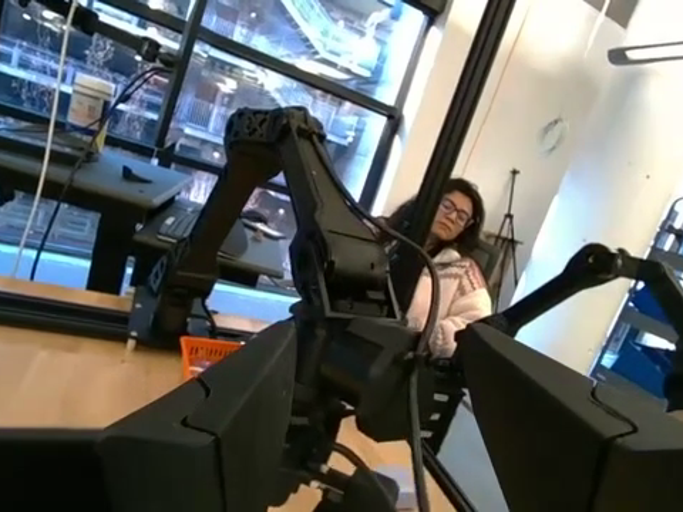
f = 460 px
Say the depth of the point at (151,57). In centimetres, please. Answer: Roughly 117.3 cm.
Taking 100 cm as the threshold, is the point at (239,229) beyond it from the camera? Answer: Yes.
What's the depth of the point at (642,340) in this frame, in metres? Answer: Roughly 3.633 m.
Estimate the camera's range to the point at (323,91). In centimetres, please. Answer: Roughly 355.8 cm.
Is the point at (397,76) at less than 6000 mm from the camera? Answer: Yes.
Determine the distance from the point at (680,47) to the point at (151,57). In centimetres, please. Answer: Roughly 297.9 cm.
